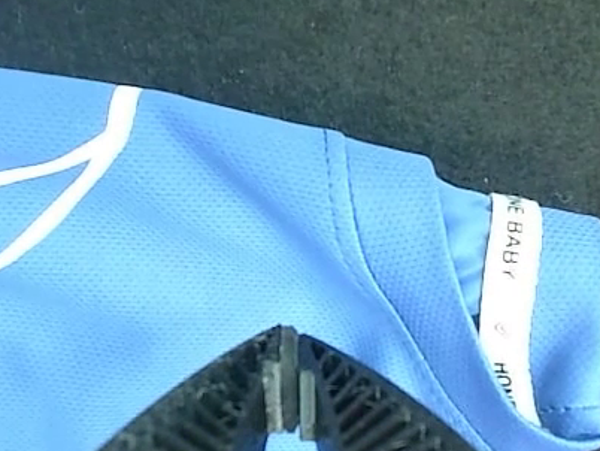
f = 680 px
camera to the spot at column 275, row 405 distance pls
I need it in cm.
Around 12.1 centimeters.
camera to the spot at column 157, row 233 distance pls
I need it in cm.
Around 15.4 centimeters.
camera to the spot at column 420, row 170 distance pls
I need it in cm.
Around 14.2 centimeters.
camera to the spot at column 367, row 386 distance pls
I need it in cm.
Around 11.3 centimeters.
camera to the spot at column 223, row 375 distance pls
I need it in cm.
Around 11.6 centimeters.
